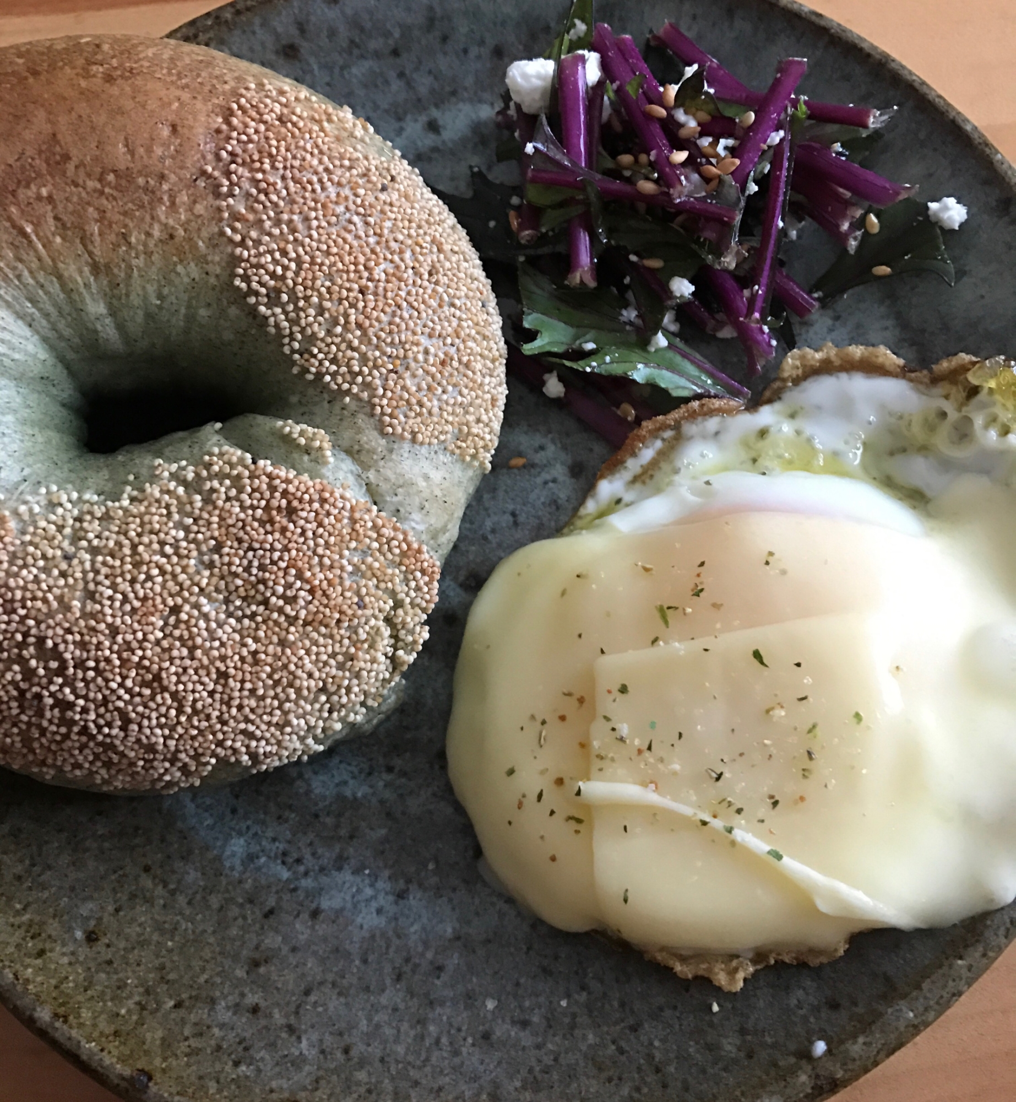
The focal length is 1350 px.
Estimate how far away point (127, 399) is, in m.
0.184
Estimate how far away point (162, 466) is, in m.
0.165
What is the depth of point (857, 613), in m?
0.180
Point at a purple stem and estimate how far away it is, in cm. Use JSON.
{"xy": [582, 155], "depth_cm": 19.5}
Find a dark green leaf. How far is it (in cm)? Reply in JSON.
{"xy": [607, 336], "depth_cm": 19.9}
